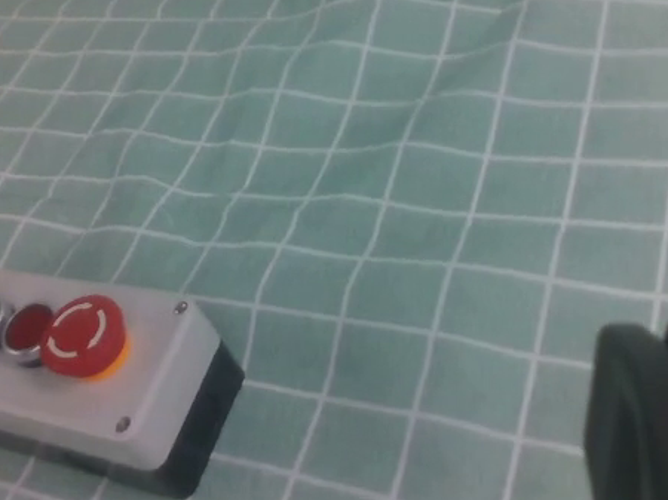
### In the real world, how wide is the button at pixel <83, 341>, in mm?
38

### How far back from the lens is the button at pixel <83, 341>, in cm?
38.8

